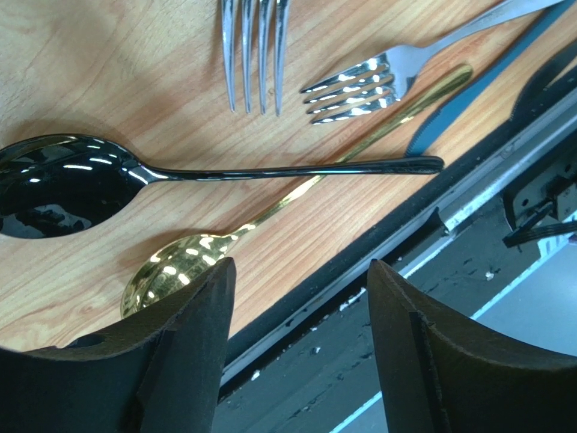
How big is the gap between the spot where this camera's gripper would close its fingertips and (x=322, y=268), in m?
0.090

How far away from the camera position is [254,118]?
17.0 cm

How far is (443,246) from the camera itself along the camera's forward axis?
0.268 metres

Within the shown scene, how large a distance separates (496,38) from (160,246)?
0.201 meters

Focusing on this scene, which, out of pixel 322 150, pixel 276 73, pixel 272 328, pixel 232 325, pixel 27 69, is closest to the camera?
pixel 27 69

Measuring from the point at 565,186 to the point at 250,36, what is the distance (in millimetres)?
255

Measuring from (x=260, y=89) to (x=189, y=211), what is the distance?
0.063 meters

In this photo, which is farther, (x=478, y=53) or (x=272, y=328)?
(x=272, y=328)

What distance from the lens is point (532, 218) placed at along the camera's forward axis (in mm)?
280

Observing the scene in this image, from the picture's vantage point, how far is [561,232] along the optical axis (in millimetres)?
277

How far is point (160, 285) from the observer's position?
6.82 inches

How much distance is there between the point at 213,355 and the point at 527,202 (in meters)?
0.252

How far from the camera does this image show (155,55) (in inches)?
5.65

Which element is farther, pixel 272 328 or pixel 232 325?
pixel 272 328

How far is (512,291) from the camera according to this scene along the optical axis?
33.7 cm

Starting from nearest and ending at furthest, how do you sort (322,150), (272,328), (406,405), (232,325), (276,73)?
(406,405)
(276,73)
(322,150)
(232,325)
(272,328)

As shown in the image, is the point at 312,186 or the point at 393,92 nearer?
the point at 393,92

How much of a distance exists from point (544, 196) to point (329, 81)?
0.202m

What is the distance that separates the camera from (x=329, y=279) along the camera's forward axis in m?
0.248

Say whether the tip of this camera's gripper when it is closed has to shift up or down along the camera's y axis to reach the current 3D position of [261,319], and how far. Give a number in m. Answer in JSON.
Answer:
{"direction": "down", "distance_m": 0.043}

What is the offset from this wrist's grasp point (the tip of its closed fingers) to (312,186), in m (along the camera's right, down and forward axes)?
(0.007, -0.036, 0.051)

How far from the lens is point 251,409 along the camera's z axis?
268 mm

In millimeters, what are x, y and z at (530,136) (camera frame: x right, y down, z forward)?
(166, -55, 261)

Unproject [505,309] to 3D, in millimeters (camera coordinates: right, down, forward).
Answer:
(198, 85, 346)

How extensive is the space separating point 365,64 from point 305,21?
0.031 m

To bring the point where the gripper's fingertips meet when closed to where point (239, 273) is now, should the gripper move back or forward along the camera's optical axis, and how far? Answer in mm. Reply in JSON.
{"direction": "forward", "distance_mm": 59}

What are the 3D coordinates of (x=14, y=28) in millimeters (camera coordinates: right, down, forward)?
(-86, -59, 125)
